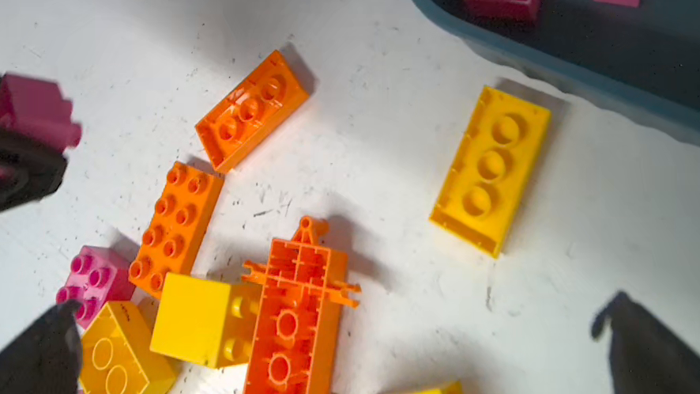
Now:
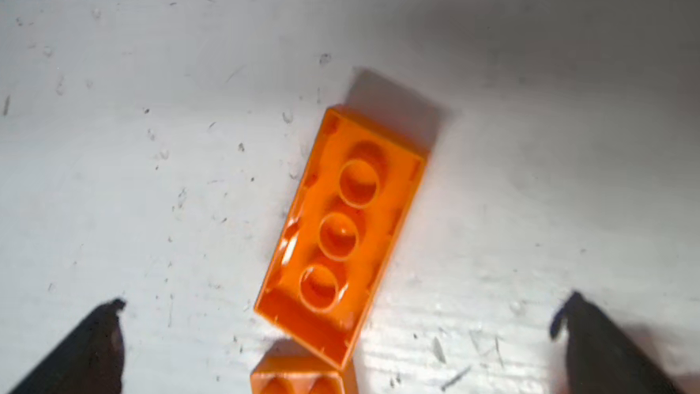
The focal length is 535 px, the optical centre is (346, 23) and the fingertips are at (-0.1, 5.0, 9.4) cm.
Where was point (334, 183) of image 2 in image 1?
[259, 87]
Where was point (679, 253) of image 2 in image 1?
[386, 192]
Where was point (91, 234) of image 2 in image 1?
[143, 69]
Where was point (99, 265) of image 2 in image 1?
[138, 86]
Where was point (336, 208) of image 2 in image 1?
[254, 99]
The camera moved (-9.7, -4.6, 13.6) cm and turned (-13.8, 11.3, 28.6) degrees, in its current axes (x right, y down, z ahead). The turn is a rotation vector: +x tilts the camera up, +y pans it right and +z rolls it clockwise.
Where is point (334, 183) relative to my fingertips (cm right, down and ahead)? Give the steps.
In image 1: (259, 87)
Lens distortion: small
With the camera's turn undone = (259, 87) rotated by (13.8, -11.3, -28.6) degrees = (163, 25)
Disparity in x = 163 - 334 = -171 px
Pixels from centre = 163 - 346 = -183 px
Depth = (focal length * move right - pixels from centre * move ahead) / disparity = (535 * (-9.7) - (-183) * 13.6) / (-171) = (-5189.5 - (-2488.8)) / (-171) = -2700.7 / (-171) = 15.8 cm
Right of the camera ≈ -0.3 cm
Down from the camera ≈ 4.4 cm
Offset = (right, down, depth) - fingertips = (-0.3, 4.4, 15.8) - (-0.1, 5.0, 9.4) = (-0.2, -0.6, 6.4) cm
Between the fingers? no
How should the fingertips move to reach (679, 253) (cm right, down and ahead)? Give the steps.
In image 1: (386, 192)
Lens distortion: small
With the camera's turn undone = (386, 192) rotated by (13.8, -11.3, -28.6) degrees = (326, 50)
Disparity in x = 326 - 679 = -353 px
Pixels from centre = 326 - 346 = -20 px
Depth = (focal length * move right - pixels from centre * move ahead) / disparity = (535 * (-9.7) - (-20) * 13.6) / (-353) = (-5189.5 - (-272)) / (-353) = -4917.5 / (-353) = 13.9 cm
Right of the camera ≈ 8.7 cm
Down from the camera ≈ 5.6 cm
Offset = (right, down, depth) - fingertips = (8.7, 5.6, 13.9) - (-0.1, 5.0, 9.4) = (8.8, 0.6, 4.5) cm
Between the fingers? no
